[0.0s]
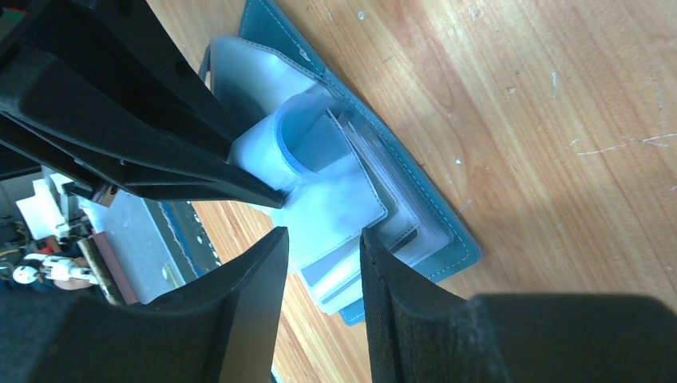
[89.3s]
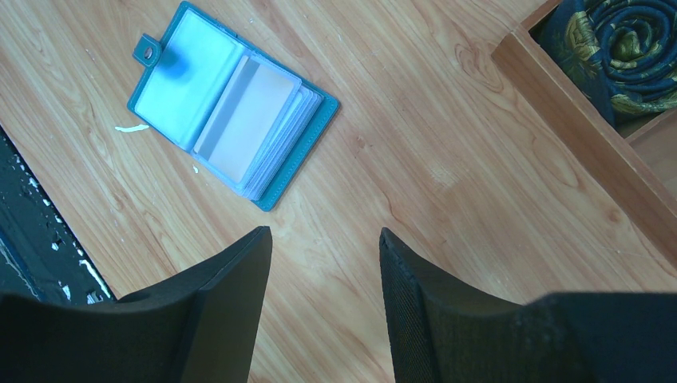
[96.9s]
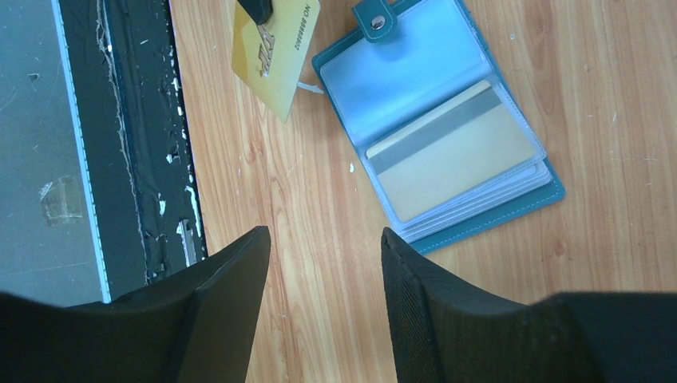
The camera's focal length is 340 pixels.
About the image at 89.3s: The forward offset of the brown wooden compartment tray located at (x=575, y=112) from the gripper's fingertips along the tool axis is 8.1 cm.
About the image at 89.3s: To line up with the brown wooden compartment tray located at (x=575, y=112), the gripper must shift right.
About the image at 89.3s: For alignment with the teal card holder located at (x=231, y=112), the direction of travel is left.
